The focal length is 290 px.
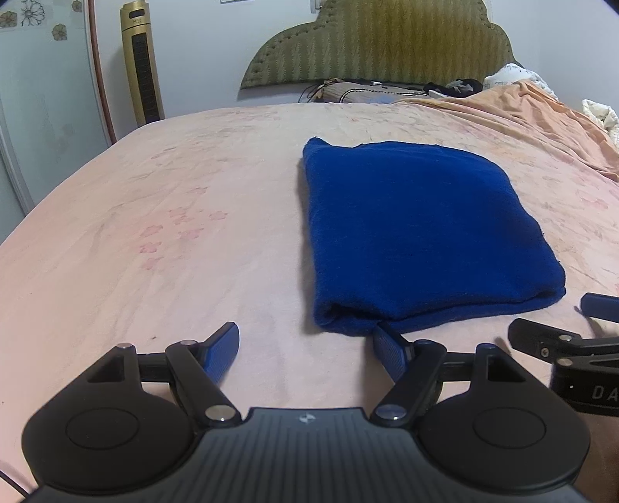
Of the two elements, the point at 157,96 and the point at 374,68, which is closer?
the point at 157,96

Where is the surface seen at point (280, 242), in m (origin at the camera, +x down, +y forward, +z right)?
(-0.008, 0.232, -0.023)

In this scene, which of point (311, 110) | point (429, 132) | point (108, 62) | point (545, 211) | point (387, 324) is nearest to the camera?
point (387, 324)

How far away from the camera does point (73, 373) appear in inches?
5.08

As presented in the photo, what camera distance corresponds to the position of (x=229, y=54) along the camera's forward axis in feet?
3.766

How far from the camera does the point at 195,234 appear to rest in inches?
9.61

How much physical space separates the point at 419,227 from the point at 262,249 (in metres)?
0.120

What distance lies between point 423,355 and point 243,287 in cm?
13.5

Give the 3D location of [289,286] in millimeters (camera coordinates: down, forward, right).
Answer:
(24, 195, -14)

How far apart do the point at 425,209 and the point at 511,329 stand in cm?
11.3

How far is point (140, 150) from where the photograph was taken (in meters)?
0.460

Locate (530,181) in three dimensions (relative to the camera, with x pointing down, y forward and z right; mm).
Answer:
(-106, 333, 333)

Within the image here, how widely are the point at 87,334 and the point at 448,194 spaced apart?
30.3cm

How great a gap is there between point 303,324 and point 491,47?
7.037ft

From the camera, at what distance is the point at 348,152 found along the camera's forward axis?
0.280 metres

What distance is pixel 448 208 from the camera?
0.700 ft

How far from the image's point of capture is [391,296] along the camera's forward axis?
0.529ft

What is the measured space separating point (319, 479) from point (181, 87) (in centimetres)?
157.5

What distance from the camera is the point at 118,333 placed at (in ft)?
0.521

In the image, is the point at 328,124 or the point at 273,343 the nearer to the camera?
the point at 273,343

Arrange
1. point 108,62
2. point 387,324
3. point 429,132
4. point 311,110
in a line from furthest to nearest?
point 108,62 → point 311,110 → point 429,132 → point 387,324

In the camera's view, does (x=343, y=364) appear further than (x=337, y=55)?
No

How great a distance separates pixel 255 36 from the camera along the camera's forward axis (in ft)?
3.674
